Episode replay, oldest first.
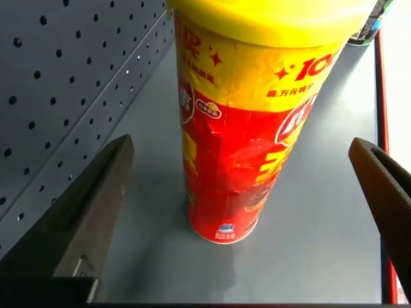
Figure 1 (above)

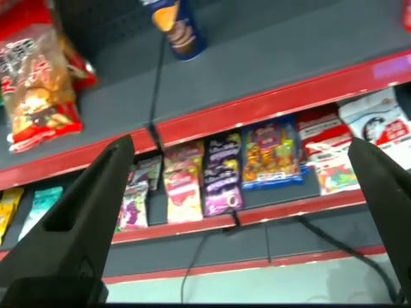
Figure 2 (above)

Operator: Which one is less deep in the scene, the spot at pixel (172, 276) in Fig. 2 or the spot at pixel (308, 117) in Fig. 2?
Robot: the spot at pixel (308, 117) in Fig. 2
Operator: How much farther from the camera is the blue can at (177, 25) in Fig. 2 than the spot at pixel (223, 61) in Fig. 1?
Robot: 36.4 cm
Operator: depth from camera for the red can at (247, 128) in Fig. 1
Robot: 11.2 cm
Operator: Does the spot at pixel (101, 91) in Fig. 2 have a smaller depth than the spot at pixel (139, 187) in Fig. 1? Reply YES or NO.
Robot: NO
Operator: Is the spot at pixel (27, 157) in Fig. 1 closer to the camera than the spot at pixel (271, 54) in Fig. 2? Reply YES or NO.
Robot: YES
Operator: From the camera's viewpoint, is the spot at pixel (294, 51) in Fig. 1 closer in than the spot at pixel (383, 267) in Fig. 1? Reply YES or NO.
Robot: YES
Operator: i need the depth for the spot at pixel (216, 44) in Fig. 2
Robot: 50.1 cm
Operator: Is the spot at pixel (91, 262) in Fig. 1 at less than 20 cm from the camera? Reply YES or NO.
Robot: YES
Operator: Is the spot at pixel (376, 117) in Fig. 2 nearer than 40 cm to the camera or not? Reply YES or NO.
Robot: NO
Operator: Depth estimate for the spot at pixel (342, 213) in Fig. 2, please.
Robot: 102.1 cm
